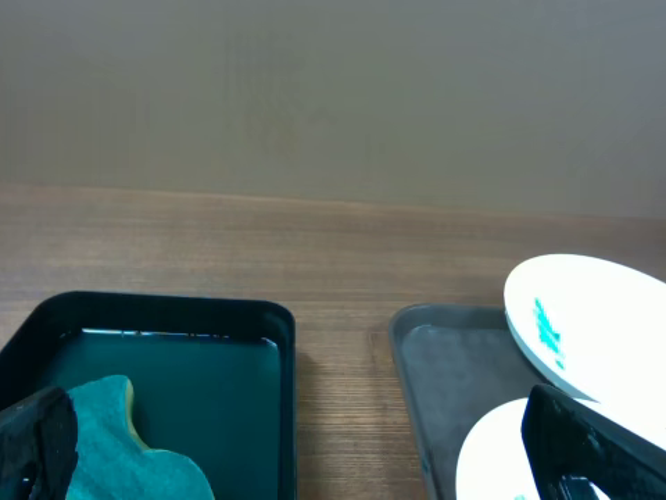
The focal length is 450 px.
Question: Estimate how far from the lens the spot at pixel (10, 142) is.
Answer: 0.545 meters

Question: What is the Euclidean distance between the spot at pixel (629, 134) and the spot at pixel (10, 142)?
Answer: 0.803 meters

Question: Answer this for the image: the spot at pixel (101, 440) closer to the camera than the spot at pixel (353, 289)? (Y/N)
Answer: Y

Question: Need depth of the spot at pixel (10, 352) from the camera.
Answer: 0.267 meters

